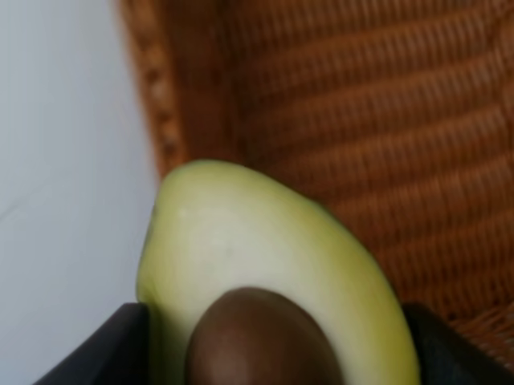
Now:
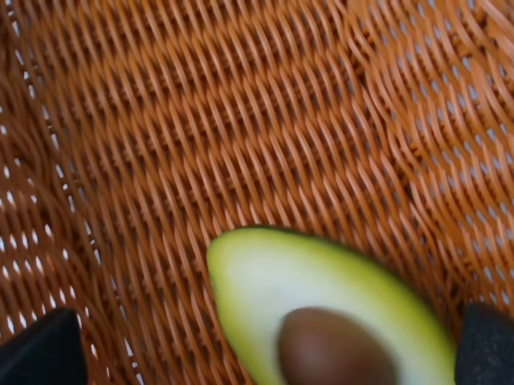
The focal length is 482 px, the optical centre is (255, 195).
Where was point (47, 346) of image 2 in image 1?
on the gripper
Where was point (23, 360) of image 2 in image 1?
on the gripper
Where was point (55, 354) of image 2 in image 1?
on the gripper
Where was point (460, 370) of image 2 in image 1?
on the gripper
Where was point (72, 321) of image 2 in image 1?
on the gripper
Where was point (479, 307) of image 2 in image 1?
on the gripper
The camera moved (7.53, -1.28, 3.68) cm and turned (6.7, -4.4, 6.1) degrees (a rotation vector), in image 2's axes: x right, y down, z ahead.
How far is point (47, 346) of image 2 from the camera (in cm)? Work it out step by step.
In image 1: it moves with the camera, so can't triangulate
Depth by eye ≈ 9.9 cm
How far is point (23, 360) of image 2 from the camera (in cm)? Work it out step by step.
In image 1: it moves with the camera, so can't triangulate
Depth by eye ≈ 9.2 cm
